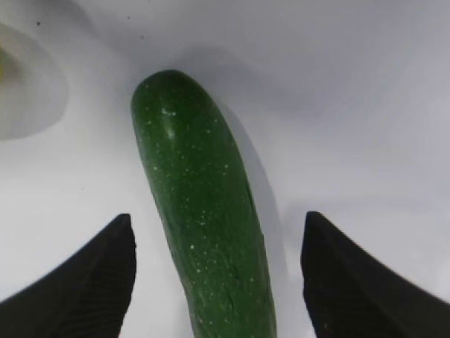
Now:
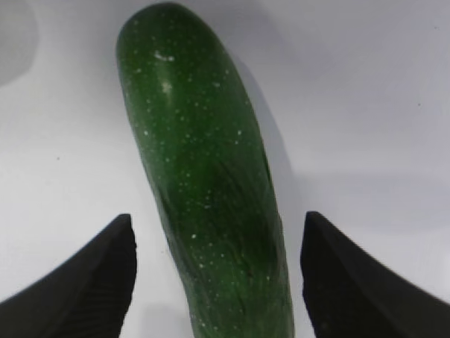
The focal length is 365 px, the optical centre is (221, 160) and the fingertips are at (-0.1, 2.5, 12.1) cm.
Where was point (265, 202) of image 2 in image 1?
[248, 220]
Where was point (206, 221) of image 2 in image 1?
[201, 235]
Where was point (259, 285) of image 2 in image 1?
[244, 285]
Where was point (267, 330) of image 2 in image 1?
[251, 323]
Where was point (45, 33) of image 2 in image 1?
[75, 92]
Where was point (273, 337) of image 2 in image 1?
[257, 328]
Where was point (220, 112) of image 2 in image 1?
[211, 151]
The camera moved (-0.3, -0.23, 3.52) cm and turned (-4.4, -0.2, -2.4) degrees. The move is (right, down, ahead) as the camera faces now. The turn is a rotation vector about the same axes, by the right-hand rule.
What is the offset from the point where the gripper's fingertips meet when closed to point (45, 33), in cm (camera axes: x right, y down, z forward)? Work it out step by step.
Same point in image 1: (75, 92)
Lens distortion: small
Without the rotation = (75, 92) rotated by (4.4, 0.2, 2.4) degrees = (77, 56)
Parallax in x = 77 − 45 = 32 px
Pixels from centre = 77 − 221 = -144 px
Depth = (focal length × move right − pixels from centre × move ahead) / parallax = (365 × (-0.3) − (-144) × 3.52) / 32 = (-109.5 − (-506.88)) / 32 = 397.38 / 32 = 12.4 cm
Right of the camera = (x − centre x) × depth / focal length = (45 − 221) × 12.4 / 365 = -6.0 cm
Down from the camera = (y − centre y) × depth / focal length = (33 − 160) × 12.4 / 365 = -4.3 cm
From the fingertips = (right, down, depth) − fingertips = (-6.0, -4.3, 12.4) − (-0.1, 2.5, 12.1) = (-5.9, -6.8, 0.3) cm
Between the fingers? no
